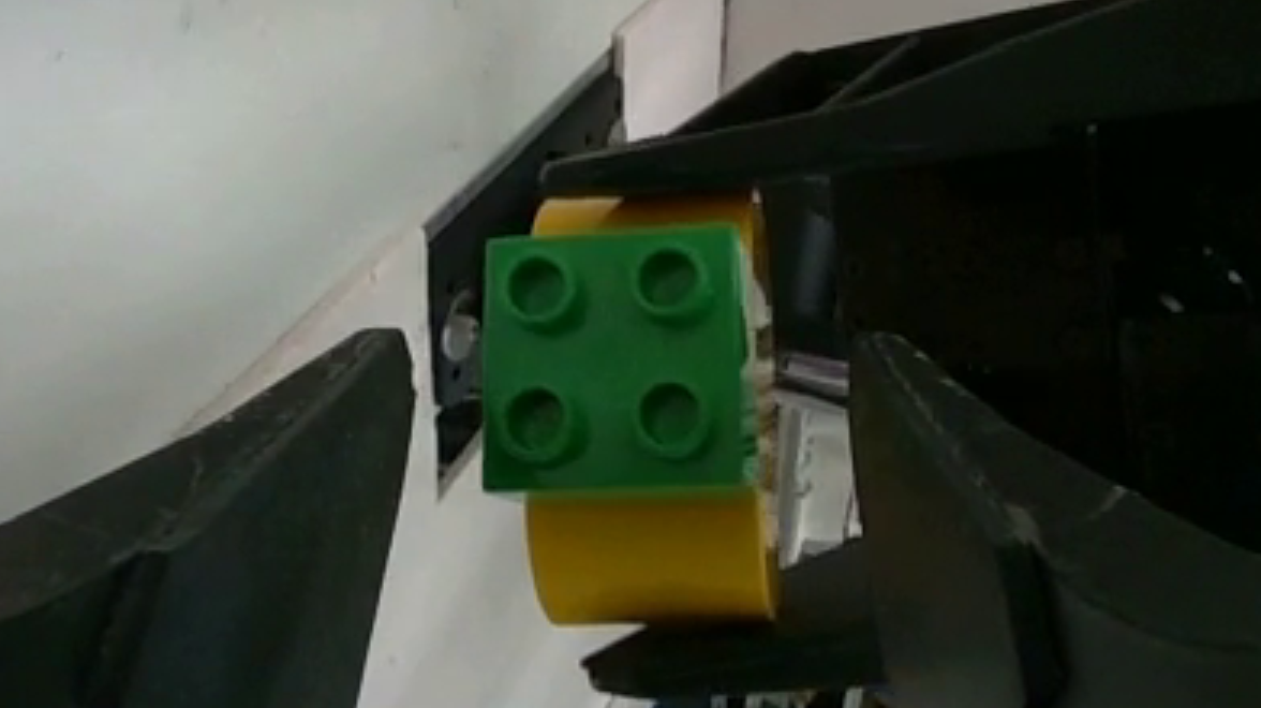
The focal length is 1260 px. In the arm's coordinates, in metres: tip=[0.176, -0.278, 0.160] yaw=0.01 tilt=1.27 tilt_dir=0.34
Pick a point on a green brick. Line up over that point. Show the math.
Green brick: pixel (612, 333)
Going straight down, the gripper lands at: (646, 358)
Offset right in the picture: about 0.003 m
Offset up in the picture: about 0.001 m
Picture right, in the arm's axes = (cos(yaw), sin(yaw)) = (cos(0.01), sin(0.01)) = (1.000, 0.010)
Picture up, in the arm's axes = (-sin(yaw), cos(yaw)) = (-0.010, 1.000)
Move = offset right * picture right + offset up * picture up = 0.003 * (1.000, 0.010) + 0.001 * (-0.010, 1.000) = (0.003, 0.001) m
Goal = tip + move = (0.176, -0.278) + (0.003, 0.001) = (0.179, -0.277) m
Length of the move = sqrt(0.003^2 + 0.001^2) = 0.003 m
Lined up already (within 0.02 m)? 0.003 < 0.02, so yes
